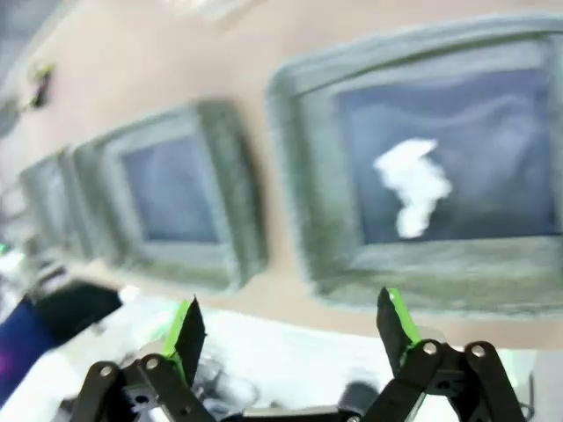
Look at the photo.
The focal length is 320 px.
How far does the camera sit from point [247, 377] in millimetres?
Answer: approx. 760 mm
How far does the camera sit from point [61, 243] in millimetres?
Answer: approx. 685 mm
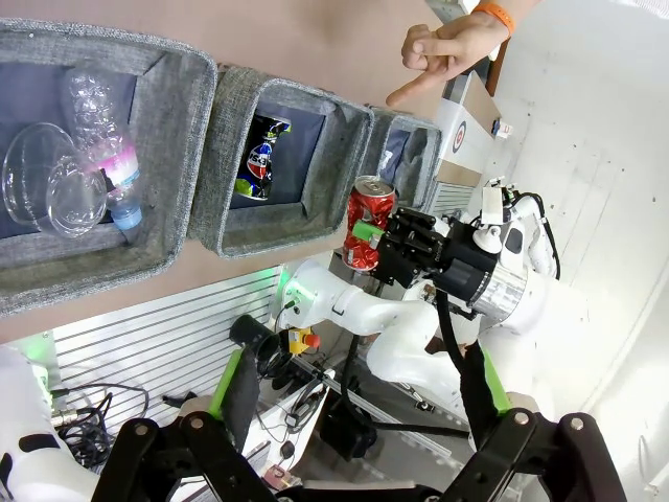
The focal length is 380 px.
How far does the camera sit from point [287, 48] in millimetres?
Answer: approx. 465 mm
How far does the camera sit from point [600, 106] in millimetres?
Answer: approx. 2612 mm
